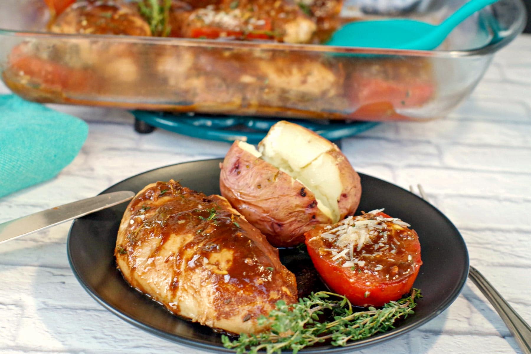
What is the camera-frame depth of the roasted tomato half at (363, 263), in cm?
51.0
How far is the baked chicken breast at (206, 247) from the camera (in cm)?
49.8
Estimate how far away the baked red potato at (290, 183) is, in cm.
55.4
